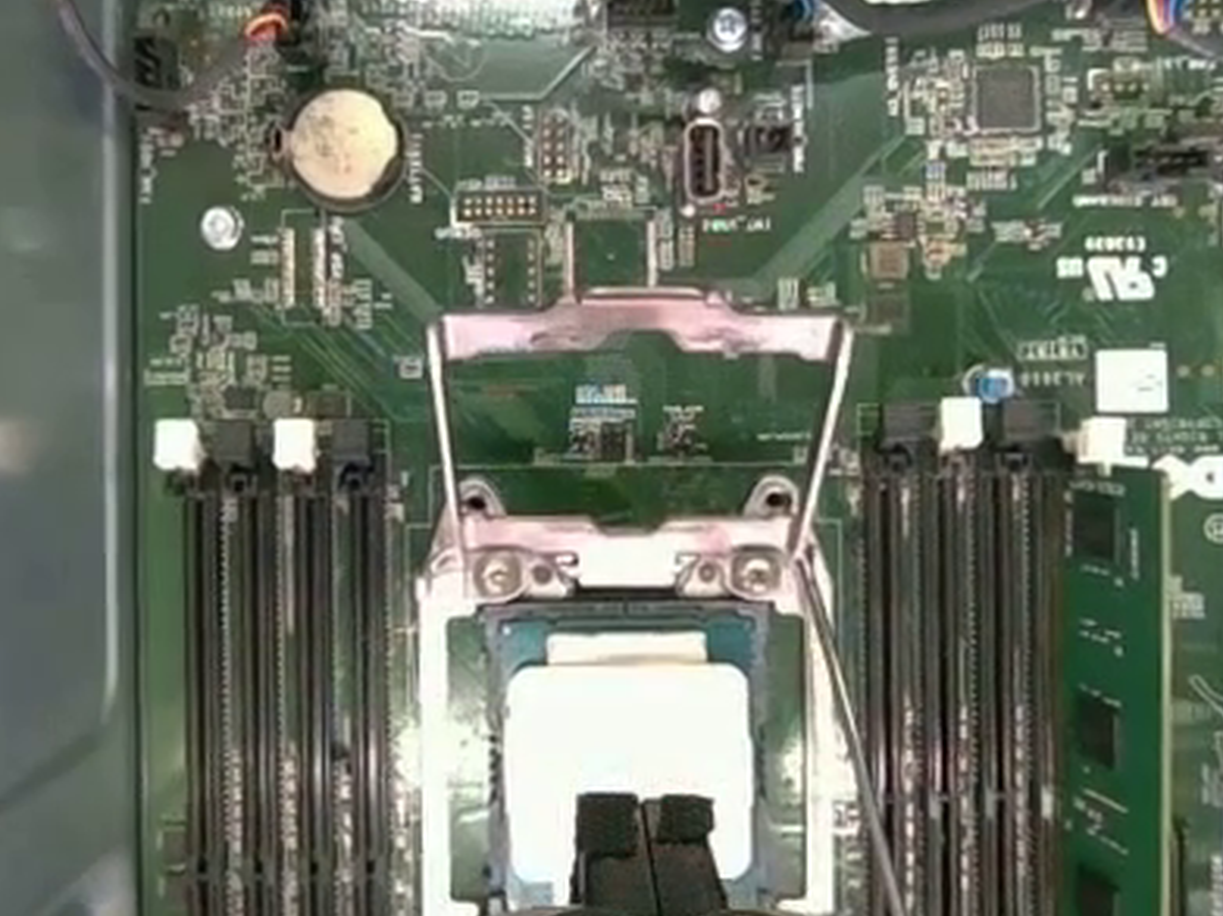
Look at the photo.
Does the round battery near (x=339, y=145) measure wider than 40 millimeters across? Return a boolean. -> false
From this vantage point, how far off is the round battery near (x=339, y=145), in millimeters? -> 225 millimeters
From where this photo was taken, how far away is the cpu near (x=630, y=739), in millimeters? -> 219 millimeters
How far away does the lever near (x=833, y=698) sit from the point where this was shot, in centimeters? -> 23 centimeters
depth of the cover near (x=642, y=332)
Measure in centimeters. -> 23 centimeters
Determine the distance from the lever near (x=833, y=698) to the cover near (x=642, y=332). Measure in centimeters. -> 8 centimeters
